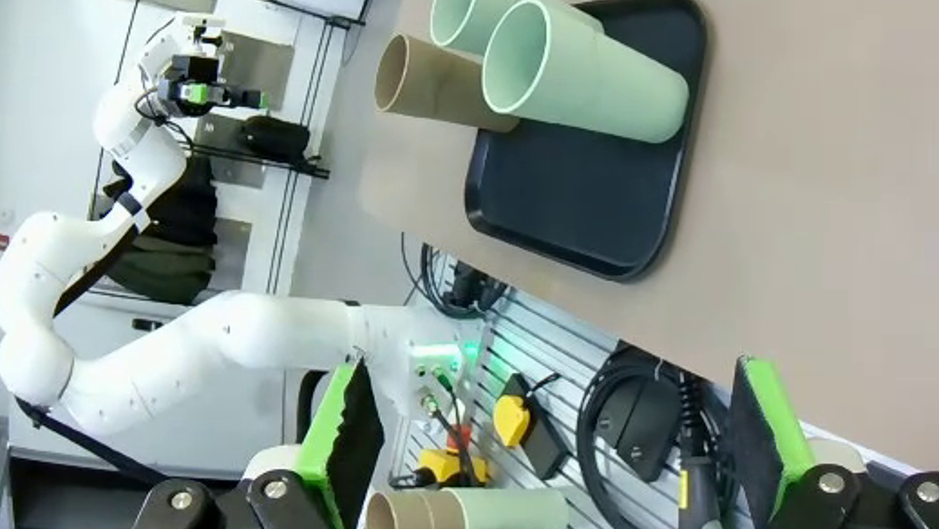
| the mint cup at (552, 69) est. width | 72mm |
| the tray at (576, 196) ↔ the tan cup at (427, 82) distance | 192mm |
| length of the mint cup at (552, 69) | 170mm |
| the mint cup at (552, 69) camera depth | 443mm |
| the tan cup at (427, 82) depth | 659mm |
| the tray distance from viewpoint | 642mm |
